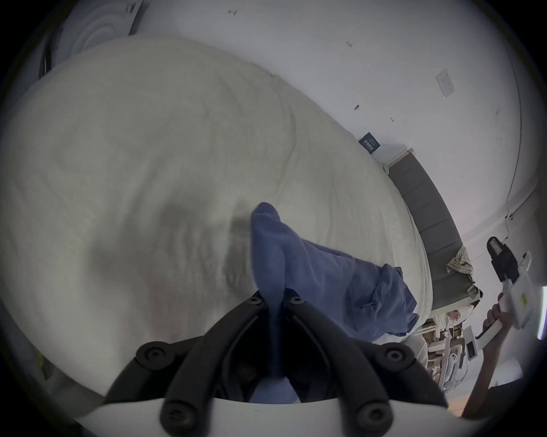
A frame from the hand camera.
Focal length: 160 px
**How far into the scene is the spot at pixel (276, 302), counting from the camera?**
Somewhere near 94 millimetres.

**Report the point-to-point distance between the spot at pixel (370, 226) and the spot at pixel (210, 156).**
Roughly 428 millimetres in a straight line.

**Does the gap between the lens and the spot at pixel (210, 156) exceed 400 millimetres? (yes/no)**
no

